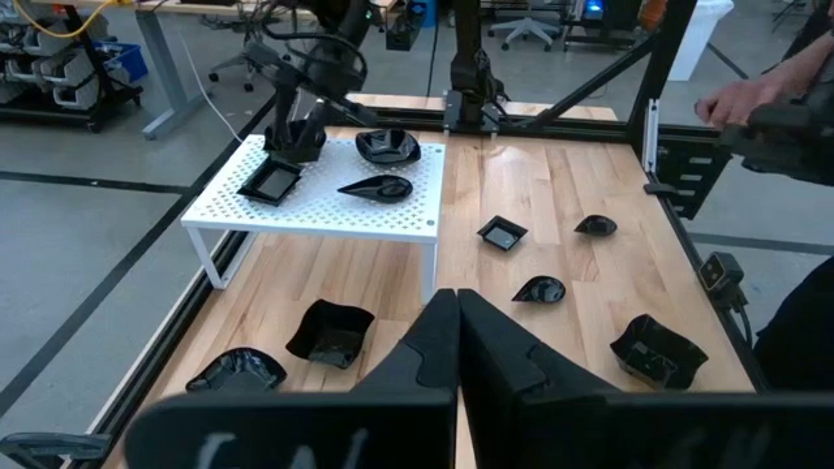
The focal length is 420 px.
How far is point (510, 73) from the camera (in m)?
3.27
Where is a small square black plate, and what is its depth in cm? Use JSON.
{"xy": [502, 233], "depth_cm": 69.5}
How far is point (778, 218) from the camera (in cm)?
209.2
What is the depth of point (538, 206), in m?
0.76
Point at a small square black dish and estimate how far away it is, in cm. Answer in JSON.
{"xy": [326, 343], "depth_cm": 52.3}
